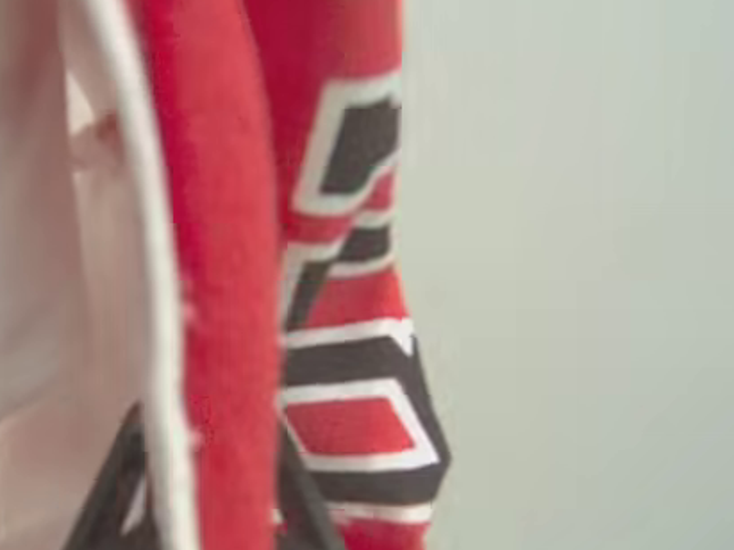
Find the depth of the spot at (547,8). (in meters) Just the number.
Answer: 0.591
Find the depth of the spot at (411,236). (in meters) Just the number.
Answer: 0.655
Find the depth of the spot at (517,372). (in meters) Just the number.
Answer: 0.669
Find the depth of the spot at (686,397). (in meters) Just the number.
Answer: 0.648
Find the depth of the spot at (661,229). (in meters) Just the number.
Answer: 0.618
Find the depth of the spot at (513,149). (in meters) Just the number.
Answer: 0.621
